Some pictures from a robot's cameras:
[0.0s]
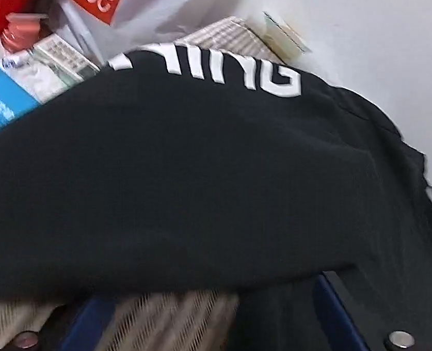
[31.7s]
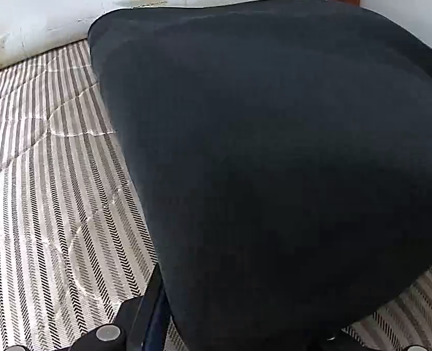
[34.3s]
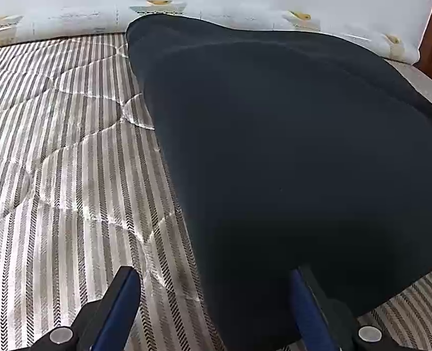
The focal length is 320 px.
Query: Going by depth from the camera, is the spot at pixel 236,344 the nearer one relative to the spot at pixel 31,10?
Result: Yes.
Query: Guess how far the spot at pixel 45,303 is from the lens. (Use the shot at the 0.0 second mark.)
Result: The camera is 9.1 cm from the spot at pixel 45,303.
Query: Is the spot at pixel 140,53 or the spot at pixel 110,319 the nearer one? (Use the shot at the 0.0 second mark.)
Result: Pretty sure it's the spot at pixel 110,319.
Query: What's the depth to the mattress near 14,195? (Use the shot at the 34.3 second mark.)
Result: The depth is 18.8 cm.
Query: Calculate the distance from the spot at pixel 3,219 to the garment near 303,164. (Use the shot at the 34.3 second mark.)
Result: My estimate is 18.6 cm.
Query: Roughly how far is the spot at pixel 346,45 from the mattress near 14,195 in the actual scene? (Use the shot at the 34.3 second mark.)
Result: Close to 34.3 cm.
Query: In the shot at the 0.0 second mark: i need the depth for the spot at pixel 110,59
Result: I'd say 38.4 cm.
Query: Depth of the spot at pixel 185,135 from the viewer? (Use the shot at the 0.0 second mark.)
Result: About 17.8 cm.
